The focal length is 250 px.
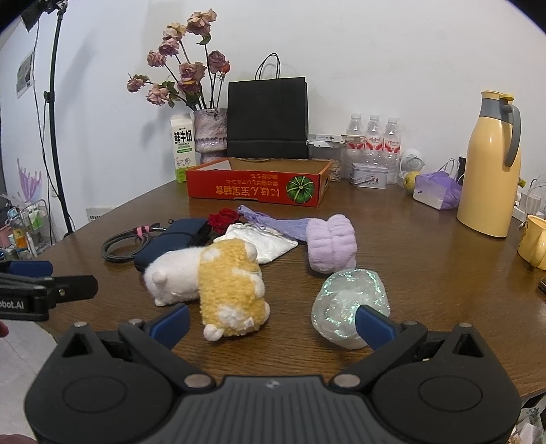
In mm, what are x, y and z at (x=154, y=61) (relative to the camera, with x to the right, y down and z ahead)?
(-388, -600, 589)

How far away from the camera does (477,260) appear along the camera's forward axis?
12.26 inches

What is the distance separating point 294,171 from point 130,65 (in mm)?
916

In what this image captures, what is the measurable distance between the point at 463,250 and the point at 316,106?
649mm

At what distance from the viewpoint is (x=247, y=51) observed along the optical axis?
0.697 metres

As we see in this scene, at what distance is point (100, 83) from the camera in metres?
0.830

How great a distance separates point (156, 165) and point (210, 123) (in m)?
0.388

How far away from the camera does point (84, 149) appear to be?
3.319 feet

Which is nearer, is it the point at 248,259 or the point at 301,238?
the point at 248,259

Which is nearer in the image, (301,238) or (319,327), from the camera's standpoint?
(319,327)

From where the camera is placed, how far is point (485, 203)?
1.248 feet

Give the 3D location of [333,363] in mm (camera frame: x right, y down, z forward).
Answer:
(46, 90, 178)

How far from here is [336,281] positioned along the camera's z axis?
0.187 m

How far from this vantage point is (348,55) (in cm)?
63.8

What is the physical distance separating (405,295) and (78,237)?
22.83 inches

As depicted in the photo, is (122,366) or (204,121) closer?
(122,366)

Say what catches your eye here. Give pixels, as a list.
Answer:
- shiny crumpled bag [351, 304]

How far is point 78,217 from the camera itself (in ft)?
4.023
